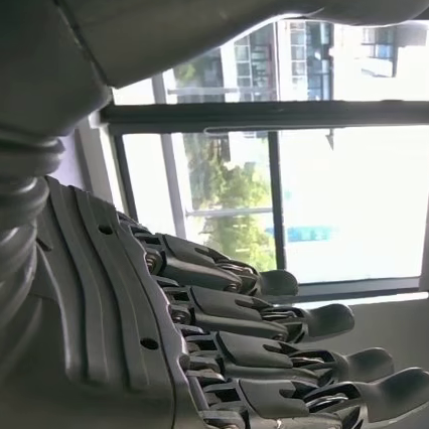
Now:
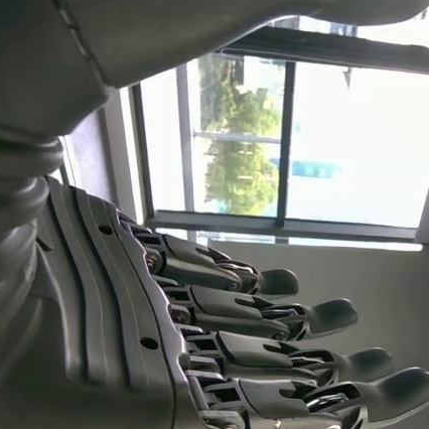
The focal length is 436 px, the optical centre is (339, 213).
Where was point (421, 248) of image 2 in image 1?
[427, 295]
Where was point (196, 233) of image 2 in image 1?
hidden
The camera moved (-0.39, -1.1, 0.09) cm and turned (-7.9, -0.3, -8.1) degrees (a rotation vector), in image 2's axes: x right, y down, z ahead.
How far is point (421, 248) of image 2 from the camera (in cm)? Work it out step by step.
In image 1: (427, 295)
Lens distortion: small
Without the rotation = (427, 295) rotated by (7.9, 0.3, 8.1) degrees = (420, 246)
Parallax in y = 246 - 248 = -2 px, too small to triangulate
Depth by eye ≈ 257.6 cm
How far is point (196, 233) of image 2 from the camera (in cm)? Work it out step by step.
In image 1: hidden, so can't triangulate
Depth by eye ≈ 250.4 cm
